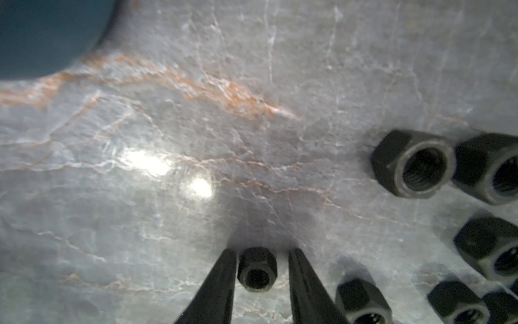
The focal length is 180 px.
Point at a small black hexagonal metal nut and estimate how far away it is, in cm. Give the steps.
Location: (258, 262)
Endpoints: (238, 269), (276, 269)
Size in pixels = 276 - 238 = 38 px
Physical size: about 1.9 cm
Distance from the camera = focal length * physical size / size in pixels = 180 * 1.9 / 38 = 9.0 cm
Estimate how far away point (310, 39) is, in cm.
6.6
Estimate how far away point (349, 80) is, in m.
0.070
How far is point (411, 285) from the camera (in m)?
0.101
